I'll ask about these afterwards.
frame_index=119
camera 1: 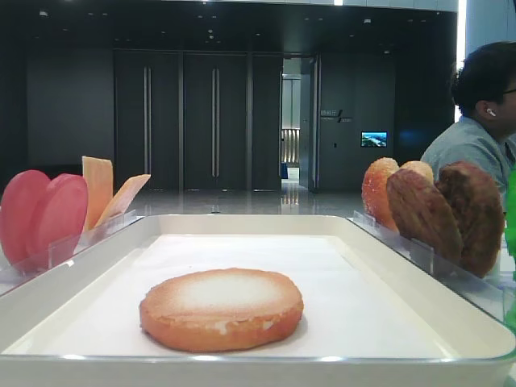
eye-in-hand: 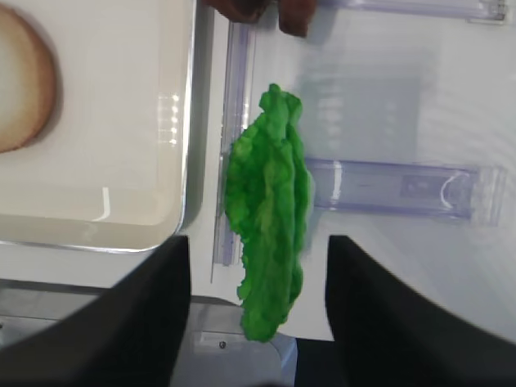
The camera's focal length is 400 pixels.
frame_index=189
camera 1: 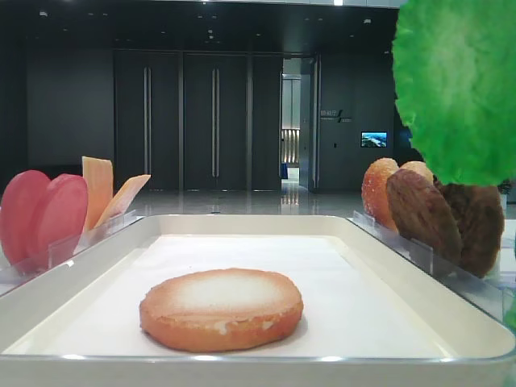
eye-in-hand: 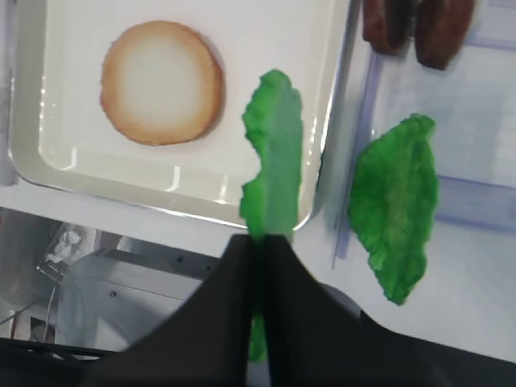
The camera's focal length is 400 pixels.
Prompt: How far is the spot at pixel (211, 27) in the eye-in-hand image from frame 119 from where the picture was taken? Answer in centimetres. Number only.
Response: 24.4

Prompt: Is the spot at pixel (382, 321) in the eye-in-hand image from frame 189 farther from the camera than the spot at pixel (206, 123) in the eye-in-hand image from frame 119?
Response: Yes.

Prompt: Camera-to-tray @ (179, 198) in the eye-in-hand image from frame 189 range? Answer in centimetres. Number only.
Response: 33.5

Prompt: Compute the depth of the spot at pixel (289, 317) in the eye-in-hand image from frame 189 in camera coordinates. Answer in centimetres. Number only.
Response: 7.6

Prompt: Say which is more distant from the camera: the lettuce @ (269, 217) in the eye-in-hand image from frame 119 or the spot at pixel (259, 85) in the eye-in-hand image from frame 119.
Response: spot at pixel (259, 85) in the eye-in-hand image from frame 119

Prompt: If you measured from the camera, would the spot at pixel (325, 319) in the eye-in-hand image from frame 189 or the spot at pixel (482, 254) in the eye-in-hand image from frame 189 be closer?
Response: spot at pixel (325, 319) in the eye-in-hand image from frame 189

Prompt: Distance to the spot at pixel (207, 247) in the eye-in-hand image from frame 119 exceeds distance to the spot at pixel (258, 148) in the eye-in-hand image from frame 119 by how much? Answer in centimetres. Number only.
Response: 4.1

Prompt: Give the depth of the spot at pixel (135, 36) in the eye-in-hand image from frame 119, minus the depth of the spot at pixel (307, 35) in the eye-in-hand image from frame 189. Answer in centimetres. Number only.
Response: -5.1

